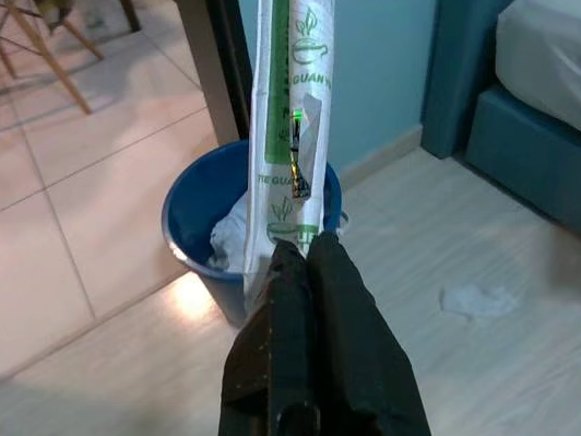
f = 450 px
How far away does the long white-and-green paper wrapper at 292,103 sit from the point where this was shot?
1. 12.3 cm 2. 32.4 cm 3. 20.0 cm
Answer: 1
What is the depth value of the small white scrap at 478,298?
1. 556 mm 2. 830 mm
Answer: 2
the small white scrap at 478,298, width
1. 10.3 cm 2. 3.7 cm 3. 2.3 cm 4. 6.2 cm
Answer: 4
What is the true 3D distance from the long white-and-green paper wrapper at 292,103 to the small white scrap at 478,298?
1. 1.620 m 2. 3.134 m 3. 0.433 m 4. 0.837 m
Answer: 4
